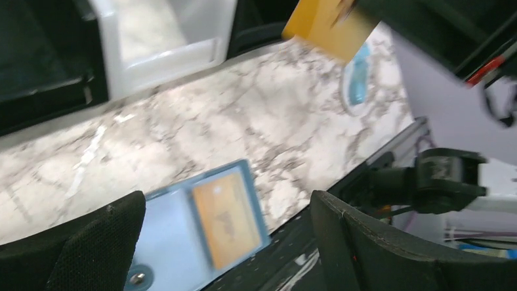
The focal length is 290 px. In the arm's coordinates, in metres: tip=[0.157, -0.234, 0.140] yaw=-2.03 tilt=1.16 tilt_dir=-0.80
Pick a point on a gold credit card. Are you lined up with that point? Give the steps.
Gold credit card: at (227, 221)
Going straight down, the gripper lands at: (141, 201)
Gap right in the picture ≈ 0.088 m
Gap up in the picture ≈ -0.019 m
Picture right, in the arm's axes = (cos(yaw), sin(yaw)) = (cos(-2.03), sin(-2.03)) = (-0.443, -0.896)
Picture up, in the arm's axes = (-sin(yaw), cos(yaw)) = (0.896, -0.443)
Move = gap right · picture right + gap up · picture up = 0.088 · (-0.443, -0.896) + (-0.019) · (0.896, -0.443) = (-0.056, -0.070) m
New position = tip + move = (0.157, -0.234) + (-0.056, -0.070) = (0.101, -0.304) m
Length of the move = √((-0.056)² + (-0.070)²) = 0.090 m
Lined up (within 0.02 m)? 0.090 ≥ 0.02, so no
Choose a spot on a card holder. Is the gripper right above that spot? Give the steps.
Card holder: at (205, 231)
Going straight down, the gripper lands at: (141, 201)
Gap right in the picture ≈ 0.061 m
Gap up in the picture ≈ -0.028 m
Picture right, in the arm's axes = (cos(yaw), sin(yaw)) = (cos(-2.03), sin(-2.03)) = (-0.443, -0.896)
Picture up, in the arm's axes = (-sin(yaw), cos(yaw)) = (0.896, -0.443)
Move = gap right · picture right + gap up · picture up = 0.061 · (-0.443, -0.896) + (-0.028) · (0.896, -0.443) = (-0.052, -0.042) m
New position = tip + move = (0.157, -0.234) + (-0.052, -0.042) = (0.105, -0.276) m
Length of the move = √((-0.052)² + (-0.042)²) = 0.067 m
Lined up (within 0.02 m)? 0.067 ≥ 0.02, so no
